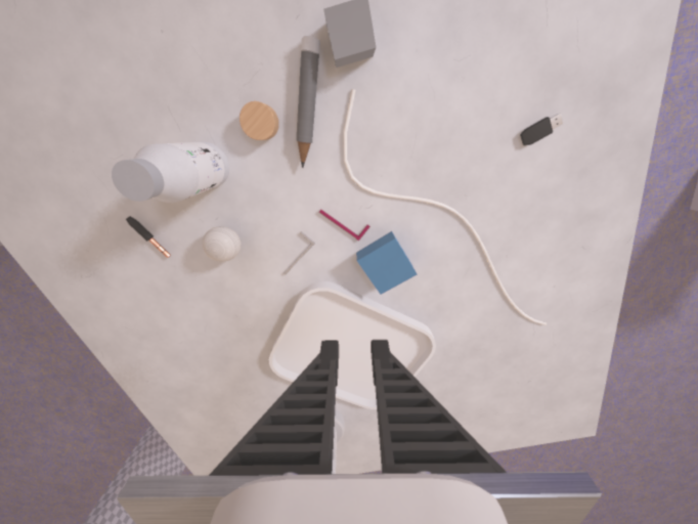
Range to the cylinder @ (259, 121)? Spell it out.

twenty-nine centimetres

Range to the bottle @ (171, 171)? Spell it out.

twenty-three centimetres

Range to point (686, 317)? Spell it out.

one hundred thirty-one centimetres

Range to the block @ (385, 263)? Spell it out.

thirty-five centimetres

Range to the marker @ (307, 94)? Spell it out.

twenty-eight centimetres

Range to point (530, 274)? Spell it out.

thirty-nine centimetres

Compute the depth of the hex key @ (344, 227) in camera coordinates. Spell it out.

thirty-five centimetres

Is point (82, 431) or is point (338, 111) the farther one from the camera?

point (82, 431)

